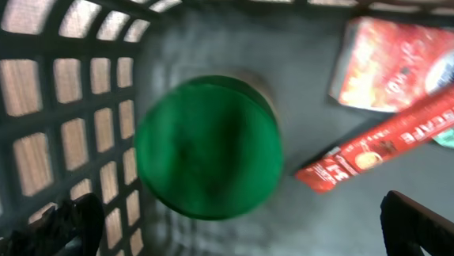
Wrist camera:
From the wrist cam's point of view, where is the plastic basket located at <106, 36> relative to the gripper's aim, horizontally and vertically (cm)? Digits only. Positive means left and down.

(+8.0, -4.9)

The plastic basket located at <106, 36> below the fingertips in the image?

nope

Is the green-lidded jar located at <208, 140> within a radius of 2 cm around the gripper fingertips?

nope

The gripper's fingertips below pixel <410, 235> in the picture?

nope

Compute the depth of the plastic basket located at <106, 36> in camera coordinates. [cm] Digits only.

14.5

